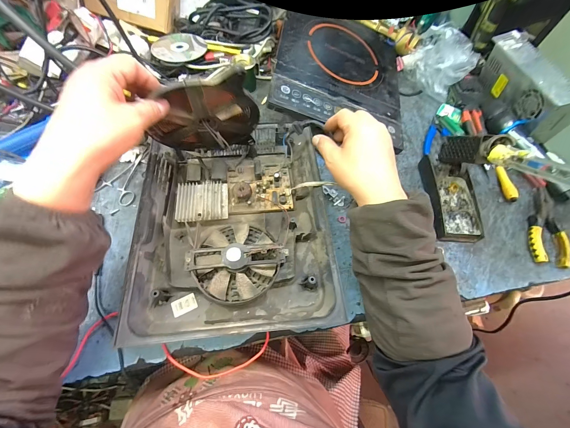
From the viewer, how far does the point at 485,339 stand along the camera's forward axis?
1244 millimetres

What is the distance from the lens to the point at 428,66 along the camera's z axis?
22.44 inches

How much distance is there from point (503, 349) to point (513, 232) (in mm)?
1131

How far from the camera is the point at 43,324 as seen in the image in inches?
9.19

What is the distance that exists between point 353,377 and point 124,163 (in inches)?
24.06

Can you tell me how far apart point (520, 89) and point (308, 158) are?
18.19 inches

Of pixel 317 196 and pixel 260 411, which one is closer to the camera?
pixel 260 411

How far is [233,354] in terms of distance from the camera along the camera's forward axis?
1.314 ft

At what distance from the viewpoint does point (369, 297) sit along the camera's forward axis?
32.3cm

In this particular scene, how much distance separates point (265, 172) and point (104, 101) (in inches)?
9.99

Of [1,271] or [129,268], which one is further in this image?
[129,268]

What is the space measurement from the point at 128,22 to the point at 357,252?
694mm

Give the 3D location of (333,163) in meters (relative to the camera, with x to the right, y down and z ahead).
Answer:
(0.064, -0.068, 0.338)

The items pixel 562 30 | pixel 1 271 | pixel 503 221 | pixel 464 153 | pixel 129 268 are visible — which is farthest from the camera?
pixel 562 30

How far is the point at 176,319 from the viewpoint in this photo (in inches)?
13.07

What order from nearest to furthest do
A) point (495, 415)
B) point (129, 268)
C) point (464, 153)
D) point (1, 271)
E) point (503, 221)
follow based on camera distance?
point (1, 271) → point (495, 415) → point (129, 268) → point (464, 153) → point (503, 221)

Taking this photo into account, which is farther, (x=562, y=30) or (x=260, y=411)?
(x=562, y=30)

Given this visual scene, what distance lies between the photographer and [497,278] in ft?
1.312

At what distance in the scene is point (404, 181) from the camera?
1.592 ft

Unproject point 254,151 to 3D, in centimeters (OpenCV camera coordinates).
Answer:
(-5.7, -11.5, 46.6)

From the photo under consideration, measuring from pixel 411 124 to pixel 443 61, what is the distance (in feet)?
0.510

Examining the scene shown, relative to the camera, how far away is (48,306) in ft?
0.767

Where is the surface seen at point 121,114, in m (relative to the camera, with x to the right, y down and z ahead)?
(-0.159, -0.097, 0.248)
